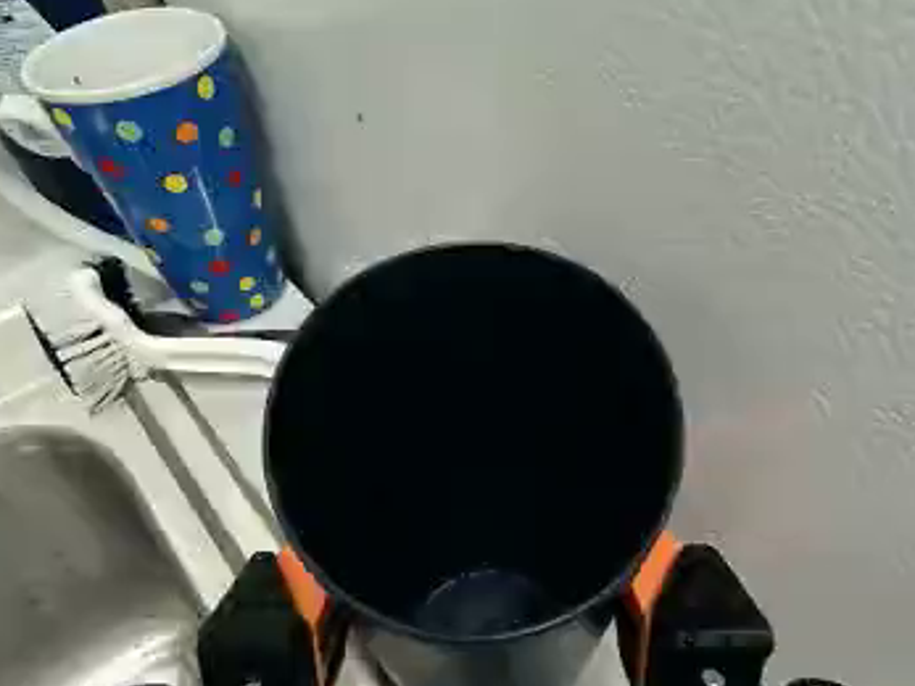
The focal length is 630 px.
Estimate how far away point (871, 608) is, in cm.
15.7
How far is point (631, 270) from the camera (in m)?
0.163
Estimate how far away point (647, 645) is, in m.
0.133
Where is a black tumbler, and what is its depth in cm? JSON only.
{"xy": [478, 423], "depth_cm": 16.2}
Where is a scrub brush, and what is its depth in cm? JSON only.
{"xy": [101, 344], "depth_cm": 31.6}
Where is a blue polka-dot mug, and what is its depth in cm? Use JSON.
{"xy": [138, 91], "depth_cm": 26.1}
